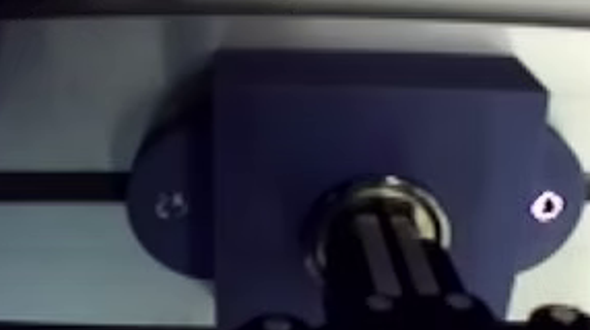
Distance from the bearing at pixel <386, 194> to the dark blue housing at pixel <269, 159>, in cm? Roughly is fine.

3 centimetres

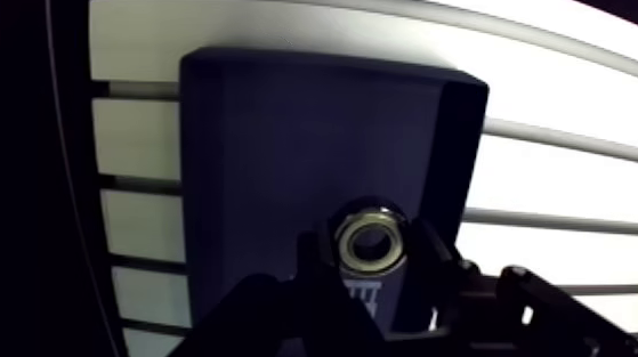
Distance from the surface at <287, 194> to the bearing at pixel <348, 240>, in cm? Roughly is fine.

5 centimetres

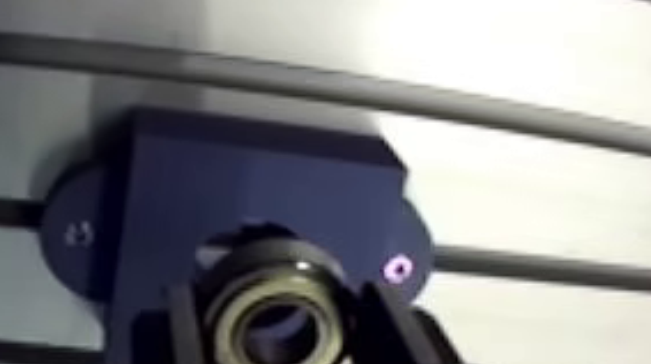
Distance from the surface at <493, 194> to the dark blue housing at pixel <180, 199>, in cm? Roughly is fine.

10 centimetres

